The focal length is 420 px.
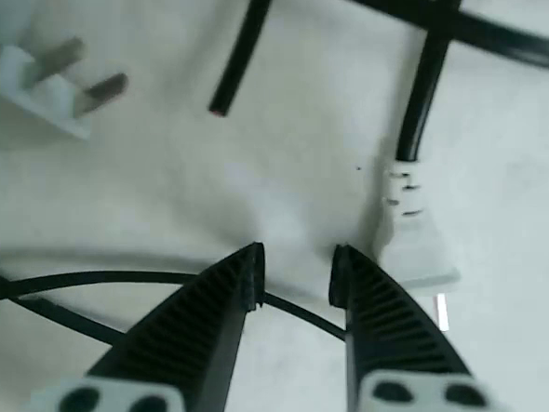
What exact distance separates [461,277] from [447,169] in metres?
0.037

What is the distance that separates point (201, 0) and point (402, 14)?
44 mm

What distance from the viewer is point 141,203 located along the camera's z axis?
121 millimetres

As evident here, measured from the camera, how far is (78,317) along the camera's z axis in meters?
0.143

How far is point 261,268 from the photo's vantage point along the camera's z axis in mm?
122

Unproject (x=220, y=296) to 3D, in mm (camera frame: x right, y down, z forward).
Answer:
(-14, 23, 106)

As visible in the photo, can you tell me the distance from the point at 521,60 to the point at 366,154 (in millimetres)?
40

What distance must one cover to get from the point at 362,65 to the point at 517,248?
7.1 centimetres

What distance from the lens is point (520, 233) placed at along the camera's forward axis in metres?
0.117

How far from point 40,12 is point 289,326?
0.111m

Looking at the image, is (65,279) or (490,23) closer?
(490,23)

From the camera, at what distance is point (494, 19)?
9.3 cm

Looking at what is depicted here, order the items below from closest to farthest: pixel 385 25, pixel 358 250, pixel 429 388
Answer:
1. pixel 429 388
2. pixel 385 25
3. pixel 358 250

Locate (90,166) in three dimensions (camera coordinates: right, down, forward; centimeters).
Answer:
(-5.0, -1.1, 11.7)

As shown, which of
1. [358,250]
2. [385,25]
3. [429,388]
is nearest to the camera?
[429,388]

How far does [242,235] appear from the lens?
0.124 meters

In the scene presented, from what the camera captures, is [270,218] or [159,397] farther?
[270,218]

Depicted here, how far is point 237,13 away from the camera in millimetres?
96

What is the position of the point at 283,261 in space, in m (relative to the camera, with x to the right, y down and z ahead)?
(0.003, 0.017, 0.128)

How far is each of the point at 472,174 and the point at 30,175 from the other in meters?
0.121

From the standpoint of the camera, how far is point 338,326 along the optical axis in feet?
0.444

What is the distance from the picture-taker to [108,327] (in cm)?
14.6

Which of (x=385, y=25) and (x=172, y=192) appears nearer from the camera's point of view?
(x=385, y=25)
